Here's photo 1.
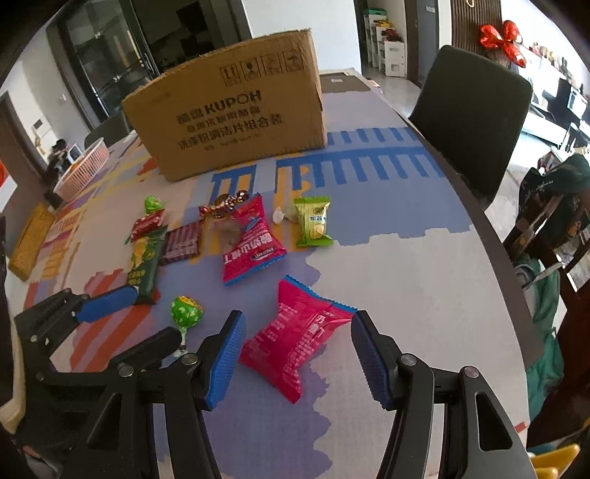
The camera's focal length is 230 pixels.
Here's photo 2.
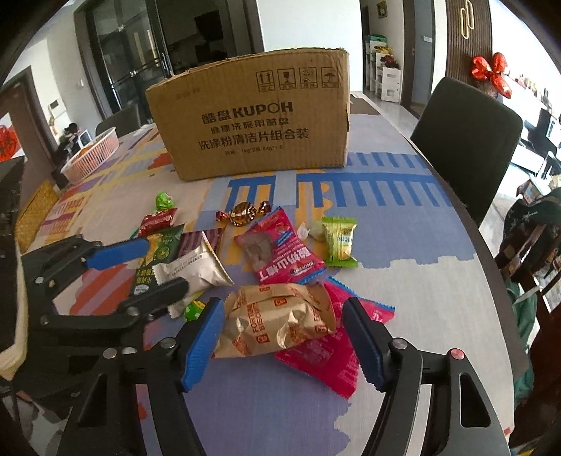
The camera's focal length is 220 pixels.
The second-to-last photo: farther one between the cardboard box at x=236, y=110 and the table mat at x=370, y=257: the cardboard box
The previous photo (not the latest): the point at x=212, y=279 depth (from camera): 19 centimetres
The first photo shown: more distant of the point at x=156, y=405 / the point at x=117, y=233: the point at x=117, y=233
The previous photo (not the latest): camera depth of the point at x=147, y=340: 10 centimetres
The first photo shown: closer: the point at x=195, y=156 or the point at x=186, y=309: the point at x=186, y=309
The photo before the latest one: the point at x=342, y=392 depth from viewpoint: 12 centimetres
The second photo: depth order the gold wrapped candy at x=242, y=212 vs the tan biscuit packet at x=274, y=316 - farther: the gold wrapped candy
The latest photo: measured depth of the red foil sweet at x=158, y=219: 22 centimetres
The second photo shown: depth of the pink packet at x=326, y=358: 11 centimetres
